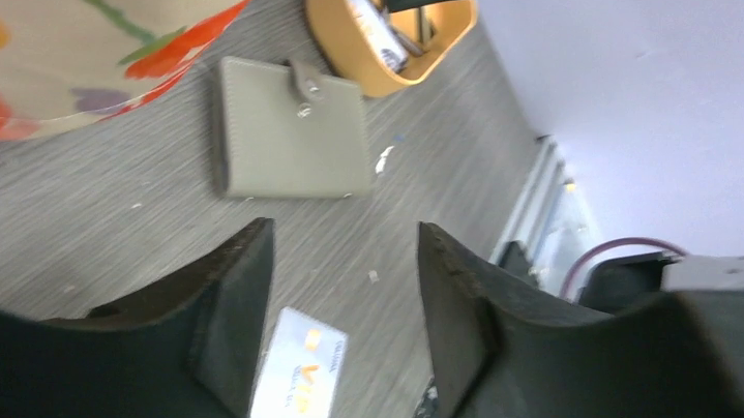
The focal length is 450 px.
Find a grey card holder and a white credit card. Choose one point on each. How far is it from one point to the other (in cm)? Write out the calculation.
Grey card holder: at (289, 113), depth ≈ 26.8 cm
White credit card: at (295, 389), depth ≈ 25.0 cm
Gap across the image ≈ 15.8 cm
Depth gap = 26.8 - 25.0 = 1.8 cm
Distance = sqrt(gap across the image^2 + depth gap^2) = sqrt(15.8^2 + 1.8^2) = 15.9 cm
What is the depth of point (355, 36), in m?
0.291
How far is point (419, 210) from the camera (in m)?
0.369
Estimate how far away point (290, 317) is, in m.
0.258
